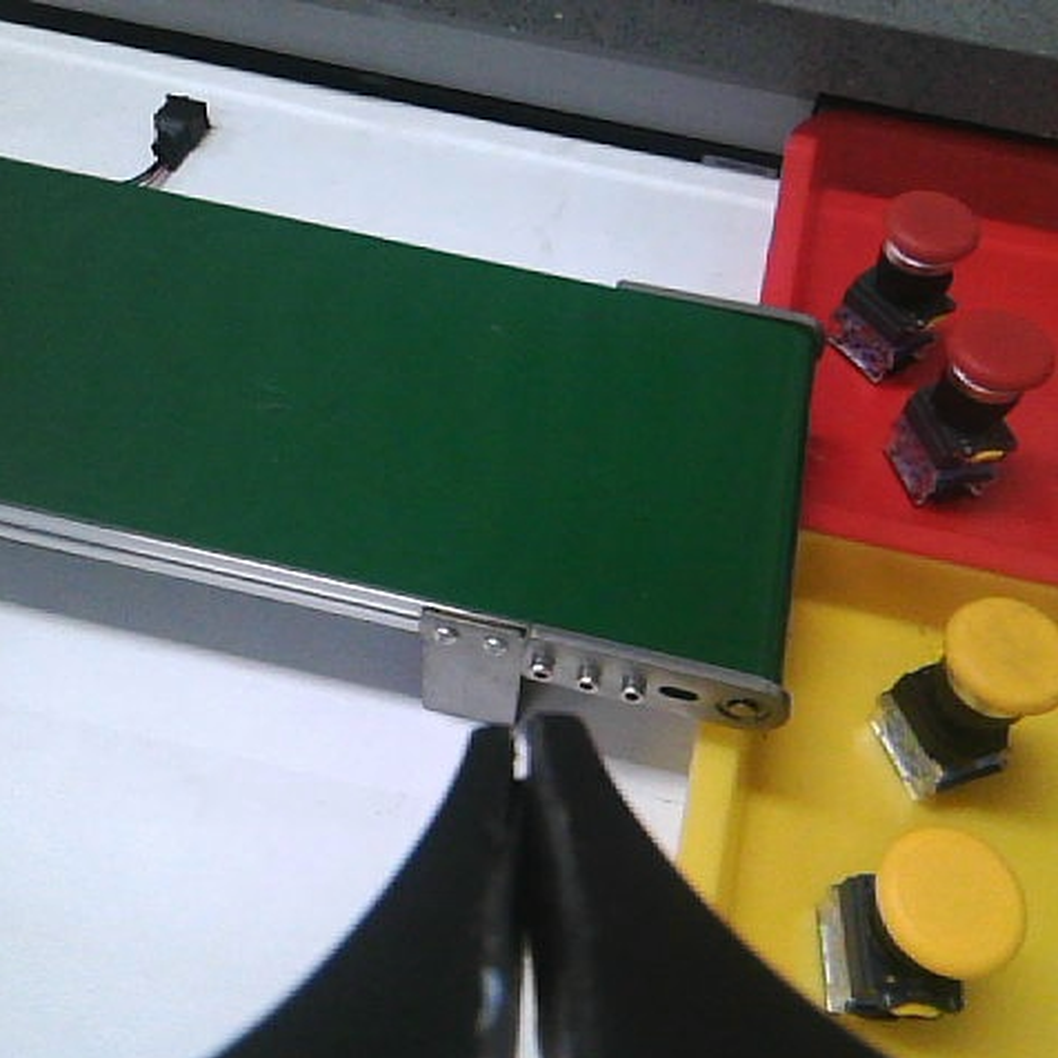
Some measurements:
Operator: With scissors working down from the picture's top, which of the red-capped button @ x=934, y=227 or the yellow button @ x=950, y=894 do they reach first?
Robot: The red-capped button.
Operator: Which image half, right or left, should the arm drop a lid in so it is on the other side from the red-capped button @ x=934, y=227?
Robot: Left.
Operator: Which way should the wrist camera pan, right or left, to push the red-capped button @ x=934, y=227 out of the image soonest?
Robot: Left.
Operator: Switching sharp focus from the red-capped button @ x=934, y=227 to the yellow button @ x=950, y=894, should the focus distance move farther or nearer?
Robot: Nearer.
